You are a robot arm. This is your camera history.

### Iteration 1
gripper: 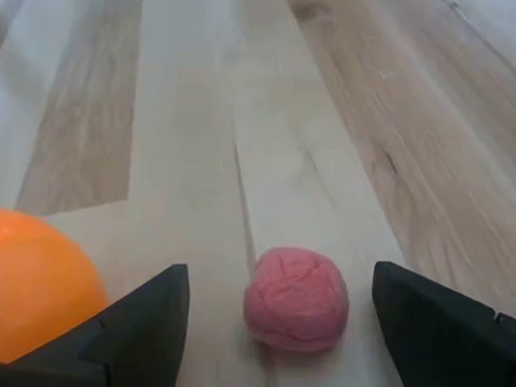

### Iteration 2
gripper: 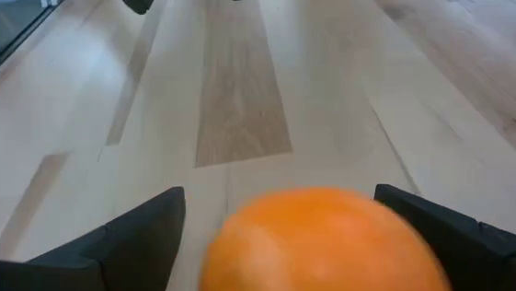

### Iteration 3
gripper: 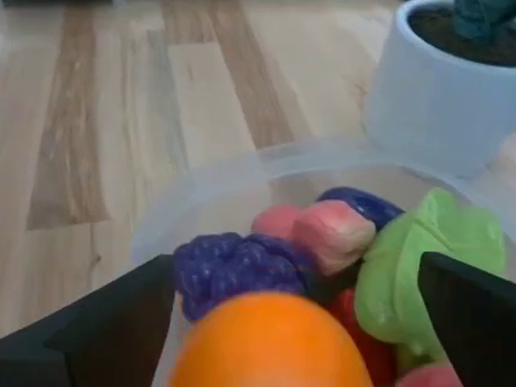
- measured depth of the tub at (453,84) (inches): 8
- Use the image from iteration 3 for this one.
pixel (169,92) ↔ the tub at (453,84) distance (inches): 7
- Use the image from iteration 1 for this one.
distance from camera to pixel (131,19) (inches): 10
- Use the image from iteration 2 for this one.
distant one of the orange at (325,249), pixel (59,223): pixel (59,223)
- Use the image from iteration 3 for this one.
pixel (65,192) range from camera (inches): 9
